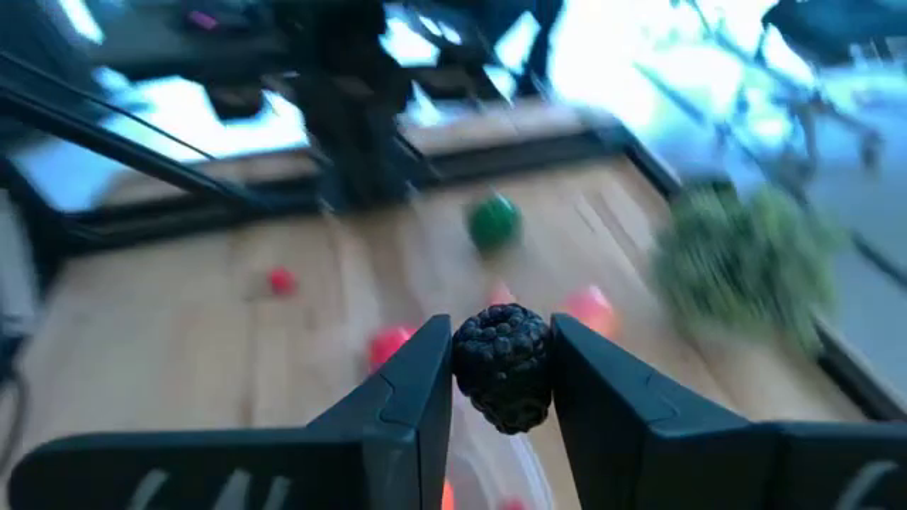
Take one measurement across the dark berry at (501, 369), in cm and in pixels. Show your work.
Physical span ≈ 2.7 cm
Endpoints: (501, 305), (501, 432)
Apparent span = 432 - 305 = 127 px
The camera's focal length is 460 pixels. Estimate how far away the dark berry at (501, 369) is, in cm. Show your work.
Distance from the camera = focal length × physical span / apparent span = 460 × 2.7 / 127 = 9.8 cm
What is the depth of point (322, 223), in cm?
57.8
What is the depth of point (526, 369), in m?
0.093
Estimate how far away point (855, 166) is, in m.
2.226
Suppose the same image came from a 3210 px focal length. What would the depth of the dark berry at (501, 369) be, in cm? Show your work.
Distance from the camera = focal length × physical span / apparent span = 3210 × 2.7 / 127 = 68.2 cm
